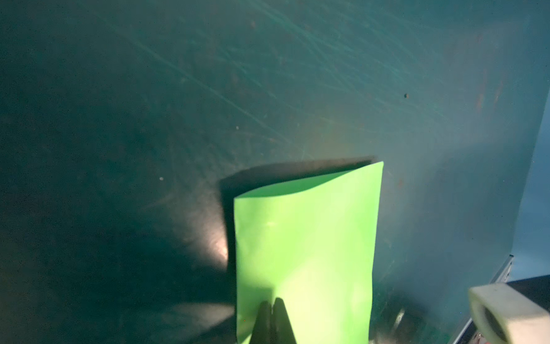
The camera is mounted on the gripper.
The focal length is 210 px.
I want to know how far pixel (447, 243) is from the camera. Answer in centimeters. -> 21.8
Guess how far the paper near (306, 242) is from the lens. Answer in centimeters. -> 9.4
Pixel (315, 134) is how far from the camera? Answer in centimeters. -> 9.4
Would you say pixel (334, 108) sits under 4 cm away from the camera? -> No.
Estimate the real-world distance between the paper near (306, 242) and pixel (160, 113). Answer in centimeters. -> 7.4
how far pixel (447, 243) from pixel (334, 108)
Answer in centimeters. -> 21.8
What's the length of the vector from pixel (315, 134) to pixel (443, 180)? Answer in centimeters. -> 15.7
